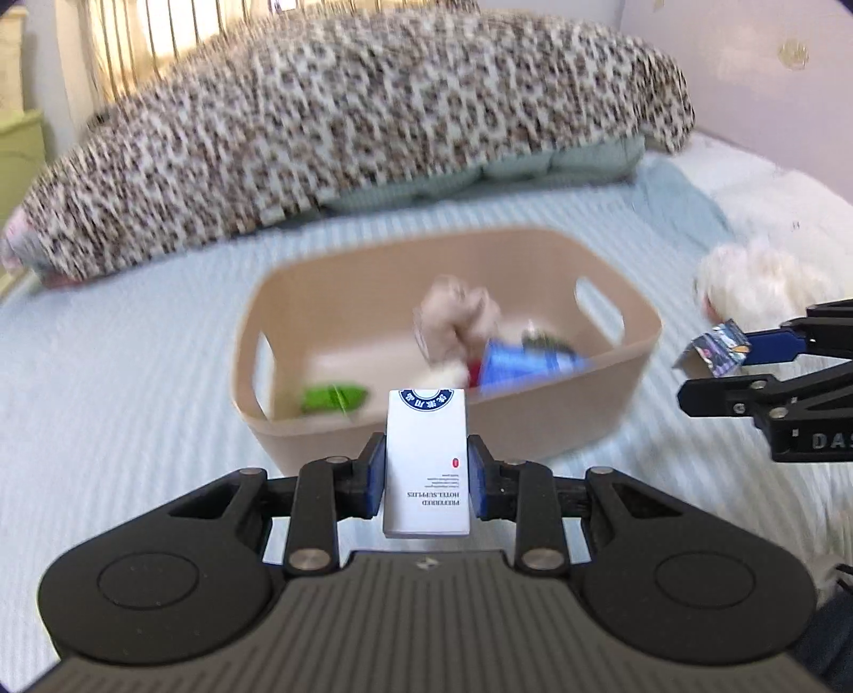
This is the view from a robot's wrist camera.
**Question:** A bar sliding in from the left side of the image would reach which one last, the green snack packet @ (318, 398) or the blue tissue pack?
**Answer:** the blue tissue pack

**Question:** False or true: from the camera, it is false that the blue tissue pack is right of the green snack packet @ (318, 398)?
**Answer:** false

